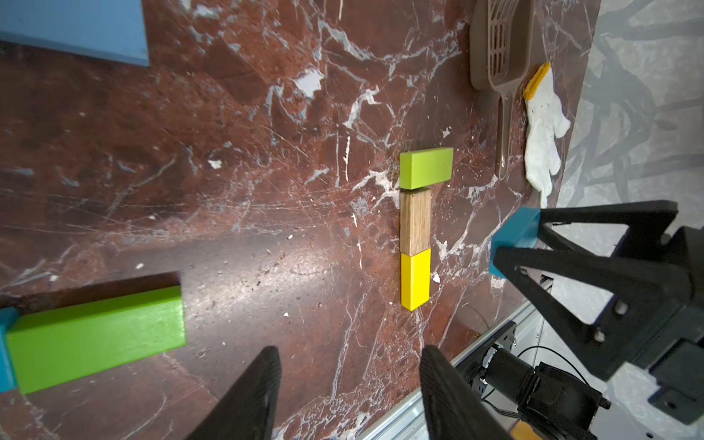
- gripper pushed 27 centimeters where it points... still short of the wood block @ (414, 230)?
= no
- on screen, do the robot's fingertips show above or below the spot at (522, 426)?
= above
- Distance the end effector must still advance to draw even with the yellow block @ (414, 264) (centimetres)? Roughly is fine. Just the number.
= 14
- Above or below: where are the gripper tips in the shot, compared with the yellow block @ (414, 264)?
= below
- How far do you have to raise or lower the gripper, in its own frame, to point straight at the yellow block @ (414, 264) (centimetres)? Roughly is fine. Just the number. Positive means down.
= 6
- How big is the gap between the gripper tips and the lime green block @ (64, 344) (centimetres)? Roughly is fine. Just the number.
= 13
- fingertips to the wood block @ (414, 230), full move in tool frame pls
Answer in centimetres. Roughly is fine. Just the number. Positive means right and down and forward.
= (6, 3, 14)
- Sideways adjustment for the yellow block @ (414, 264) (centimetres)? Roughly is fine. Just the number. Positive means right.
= 6
